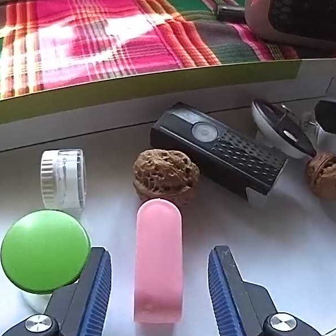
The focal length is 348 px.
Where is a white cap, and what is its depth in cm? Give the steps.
Pixel: (62, 178)
Endpoints: (40, 184), (84, 182)
Size in the image = √((84 − 40)² + (184 − 182)²) = 44 px
True size ≈ 1.9 cm
Depth = focal length × true size / size in the image = 348 × 1.9 / 44 = 15.0 cm
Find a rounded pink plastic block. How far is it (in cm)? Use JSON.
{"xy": [158, 264], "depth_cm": 12.4}
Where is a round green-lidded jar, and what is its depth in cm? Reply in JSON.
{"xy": [43, 250], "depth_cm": 11.5}
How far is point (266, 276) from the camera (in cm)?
14.7
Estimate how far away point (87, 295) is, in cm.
9.1
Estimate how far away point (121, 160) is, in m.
0.183
